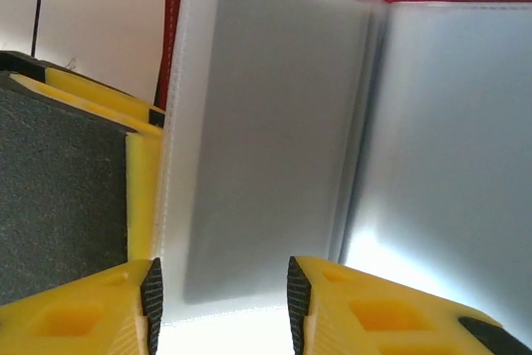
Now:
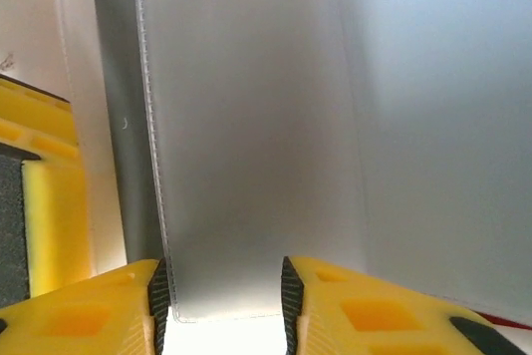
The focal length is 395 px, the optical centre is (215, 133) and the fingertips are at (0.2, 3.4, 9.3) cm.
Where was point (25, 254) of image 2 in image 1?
[125, 213]
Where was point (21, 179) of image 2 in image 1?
[124, 148]
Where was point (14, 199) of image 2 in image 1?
[118, 165]
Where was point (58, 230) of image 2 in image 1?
[150, 193]
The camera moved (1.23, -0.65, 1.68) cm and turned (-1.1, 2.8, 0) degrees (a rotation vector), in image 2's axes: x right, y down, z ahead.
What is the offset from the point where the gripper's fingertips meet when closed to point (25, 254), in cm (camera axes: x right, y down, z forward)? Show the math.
In image 1: (125, 213)
Lens distortion: small
Corrected for the turn = (125, 213) rotated by (1.1, -2.8, 0) degrees = (105, 206)
Shift in x = 105 − 25 = 80 px
Pixels from centre = 105 − 215 = -110 px
Depth = (focal length × move right − pixels from centre × move ahead) ÷ shift = (395 × 1.23 − (-110) × 1.68) ÷ 80 = (485.85 − (-184.8)) ÷ 80 = 670.65 ÷ 80 = 8.4 cm
Right of the camera = (x − centre x) × depth ÷ focal length = (25 − 215) × 8.4 ÷ 395 = -4.0 cm
Down from the camera = (y − centre y) × depth ÷ focal length = (254 − 133) × 8.4 ÷ 395 = 2.6 cm
Offset = (right, down, depth) − fingertips = (-4.0, 2.6, 8.4) − (0.2, 3.4, 9.3) = (-4.2, -0.8, -0.9) cm
If I closed now, would that point be between the fingertips? maybe
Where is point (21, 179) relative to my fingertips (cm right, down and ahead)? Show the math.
In image 1: (124, 148)
Lens distortion: small
Corrected for the turn = (124, 148) rotated by (1.1, -2.8, 0) degrees = (103, 141)
Shift in x = 103 − 21 = 82 px
Pixels from centre = 103 − 215 = -112 px
Depth = (focal length × move right − pixels from centre × move ahead) ÷ shift = (395 × 1.23 − (-112) × 1.68) ÷ 82 = (485.85 − (-188.16)) ÷ 82 = 674.01 ÷ 82 = 8.2 cm
Right of the camera = (x − centre x) × depth ÷ focal length = (21 − 215) × 8.2 ÷ 395 = -4.0 cm
Down from the camera = (y − centre y) × depth ÷ focal length = (179 − 133) × 8.2 ÷ 395 = 1.0 cm
Offset = (right, down, depth) − fingertips = (-4.0, 1.0, 8.2) − (0.2, 3.4, 9.3) = (-4.2, -2.4, -1.1) cm
If I closed now, would that point be between the fingertips? no
